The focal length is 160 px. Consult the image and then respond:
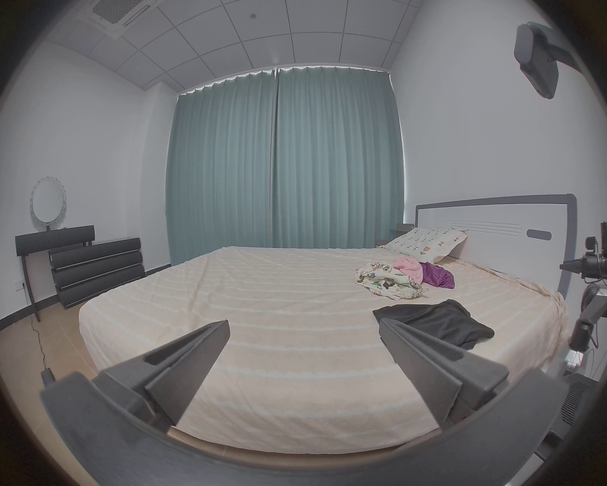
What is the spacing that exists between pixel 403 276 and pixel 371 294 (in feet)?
0.462

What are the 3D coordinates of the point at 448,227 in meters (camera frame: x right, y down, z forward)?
(1.177, -0.127, 1.054)

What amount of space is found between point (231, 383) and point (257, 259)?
96.9 centimetres

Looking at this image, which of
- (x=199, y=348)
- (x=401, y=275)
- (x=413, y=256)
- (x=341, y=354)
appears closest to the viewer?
(x=199, y=348)

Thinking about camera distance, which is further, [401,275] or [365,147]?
[365,147]

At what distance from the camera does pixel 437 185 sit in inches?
45.95

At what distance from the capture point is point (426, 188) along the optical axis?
4.404 feet

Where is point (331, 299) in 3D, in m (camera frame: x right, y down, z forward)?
(0.104, 0.204, 0.567)

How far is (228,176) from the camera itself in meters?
1.907

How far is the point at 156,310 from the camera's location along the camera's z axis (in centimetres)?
40.6

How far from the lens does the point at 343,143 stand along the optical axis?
1.779 m

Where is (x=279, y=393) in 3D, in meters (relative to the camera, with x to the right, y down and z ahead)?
(-0.039, 0.258, 0.219)

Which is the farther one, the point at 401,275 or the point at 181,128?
the point at 181,128

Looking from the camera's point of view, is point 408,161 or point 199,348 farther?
point 408,161

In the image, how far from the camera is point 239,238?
2.019 meters

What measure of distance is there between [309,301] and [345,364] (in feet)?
0.958

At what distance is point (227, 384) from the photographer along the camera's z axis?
22.5 cm

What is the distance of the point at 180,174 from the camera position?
193.2cm

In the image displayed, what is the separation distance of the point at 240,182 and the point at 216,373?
2.040m

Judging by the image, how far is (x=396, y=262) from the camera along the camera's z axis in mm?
769

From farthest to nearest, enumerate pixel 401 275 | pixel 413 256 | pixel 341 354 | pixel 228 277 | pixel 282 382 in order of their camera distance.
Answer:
pixel 413 256 → pixel 228 277 → pixel 401 275 → pixel 341 354 → pixel 282 382

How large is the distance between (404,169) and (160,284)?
8.209 feet

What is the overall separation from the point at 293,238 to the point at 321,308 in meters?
1.512
